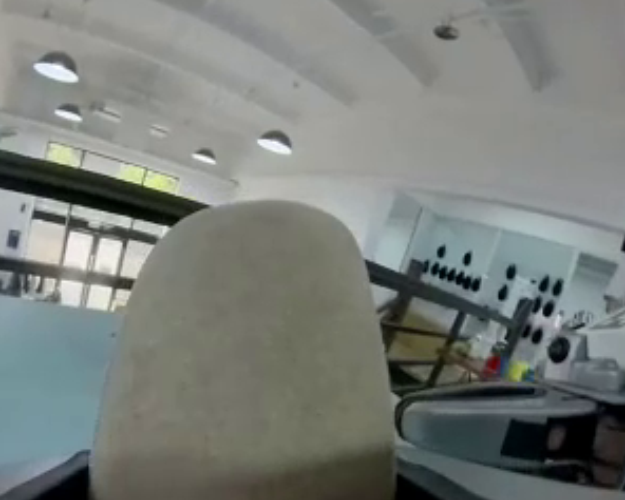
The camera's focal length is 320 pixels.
What's the distance from my viewpoint to point (140,55)?
Answer:
around 4.07m
Is it more than 8m from the camera to point (220,36)?
Answer:
no
From the camera, how far is point (77,224)?
Answer:
around 5.47m
